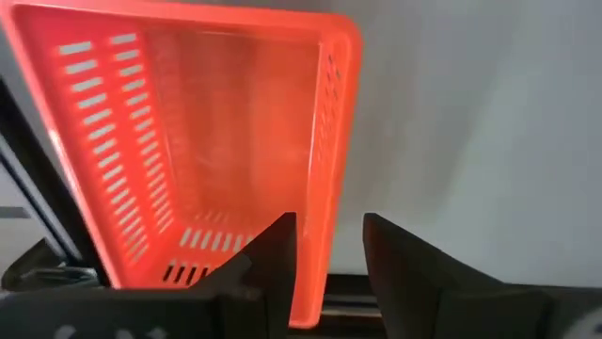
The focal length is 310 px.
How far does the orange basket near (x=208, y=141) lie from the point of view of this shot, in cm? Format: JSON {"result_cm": 21.0}
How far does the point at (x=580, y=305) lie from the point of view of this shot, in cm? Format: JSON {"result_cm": 3.5}
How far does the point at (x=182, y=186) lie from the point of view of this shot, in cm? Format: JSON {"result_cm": 22.7}
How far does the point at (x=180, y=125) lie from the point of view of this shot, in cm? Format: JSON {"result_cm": 20.4}
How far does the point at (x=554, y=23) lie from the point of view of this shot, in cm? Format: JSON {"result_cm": 15.7}
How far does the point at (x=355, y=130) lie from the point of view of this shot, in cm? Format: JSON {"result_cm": 20.5}
